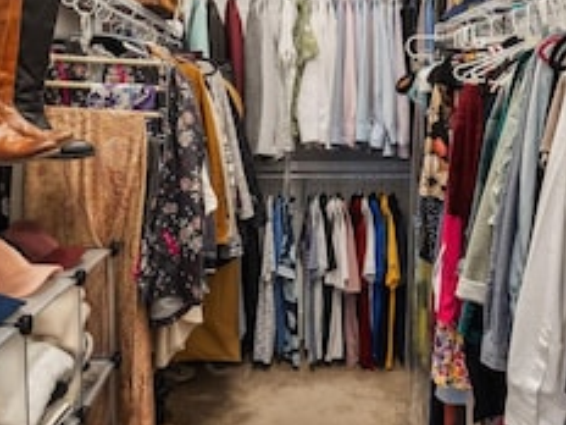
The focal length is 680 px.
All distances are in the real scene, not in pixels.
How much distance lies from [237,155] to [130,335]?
1016 millimetres

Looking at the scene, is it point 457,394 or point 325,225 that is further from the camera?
point 325,225

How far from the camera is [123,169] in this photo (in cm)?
178

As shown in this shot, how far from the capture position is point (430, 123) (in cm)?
231

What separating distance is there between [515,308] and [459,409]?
97 centimetres

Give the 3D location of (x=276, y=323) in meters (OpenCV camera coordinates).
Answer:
(-0.03, 0.52, 3.44)

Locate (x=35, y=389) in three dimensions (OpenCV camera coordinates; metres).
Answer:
(-0.46, 0.32, 1.31)

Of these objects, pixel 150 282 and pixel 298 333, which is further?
pixel 298 333

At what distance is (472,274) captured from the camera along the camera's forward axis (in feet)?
5.29

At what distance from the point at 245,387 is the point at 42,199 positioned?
68.3 inches

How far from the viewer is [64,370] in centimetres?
142

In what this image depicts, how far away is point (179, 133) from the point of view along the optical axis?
1.96 metres

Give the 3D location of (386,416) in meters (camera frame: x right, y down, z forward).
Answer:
(0.42, 0.81, 2.97)

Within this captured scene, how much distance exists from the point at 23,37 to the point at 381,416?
2193 millimetres

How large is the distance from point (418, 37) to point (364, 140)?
0.53 m

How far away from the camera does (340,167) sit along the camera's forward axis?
11.7 feet

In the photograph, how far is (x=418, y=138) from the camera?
3.02 metres

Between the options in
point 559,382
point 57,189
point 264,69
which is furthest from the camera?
point 264,69

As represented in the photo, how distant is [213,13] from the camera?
321cm

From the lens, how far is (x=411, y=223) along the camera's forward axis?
10.7 ft

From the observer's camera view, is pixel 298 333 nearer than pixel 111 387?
No

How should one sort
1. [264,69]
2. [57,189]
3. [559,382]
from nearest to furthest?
[559,382] < [57,189] < [264,69]

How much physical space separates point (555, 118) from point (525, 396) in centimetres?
53
